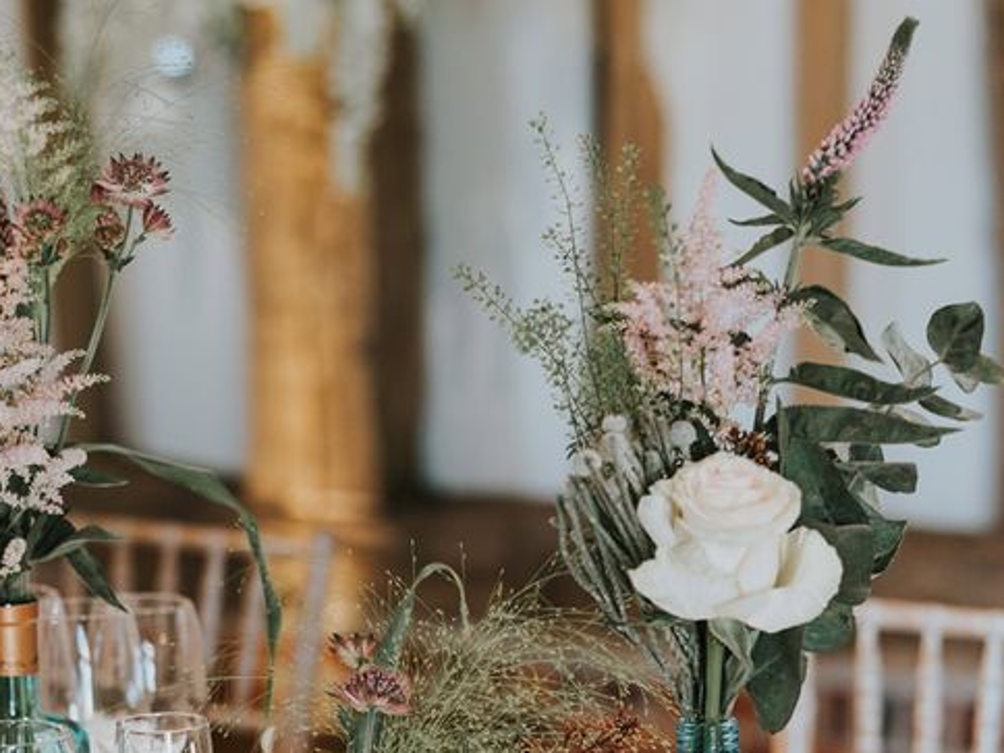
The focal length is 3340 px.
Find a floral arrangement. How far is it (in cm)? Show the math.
Position in the image: (722, 432)
Edges: (716, 158), (729, 706)
Apparent span = sqrt((729 - 716)^2 + (706 - 158)^2) = 548 px
Physical span: about 24.7 cm
Distance from the camera = focal length * physical span / apparent span = 3340 * 24.7 / 548 = 150.5 cm
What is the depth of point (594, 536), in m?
1.530
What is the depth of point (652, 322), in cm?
147.5
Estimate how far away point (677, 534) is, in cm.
146.7
